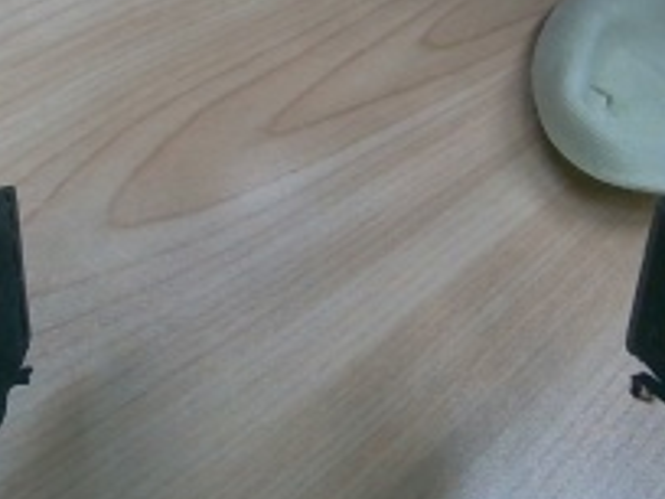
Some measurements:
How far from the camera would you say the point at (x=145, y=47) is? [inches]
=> Looks like 5.9 inches.
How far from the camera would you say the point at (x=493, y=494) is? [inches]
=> Looks like 4.7 inches.
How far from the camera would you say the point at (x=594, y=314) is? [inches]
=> Looks like 5.6 inches.
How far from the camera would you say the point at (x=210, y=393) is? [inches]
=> Looks like 4.6 inches.
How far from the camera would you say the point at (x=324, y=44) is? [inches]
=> Looks like 6.4 inches.
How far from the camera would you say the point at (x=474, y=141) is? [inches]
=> Looks like 6.3 inches.
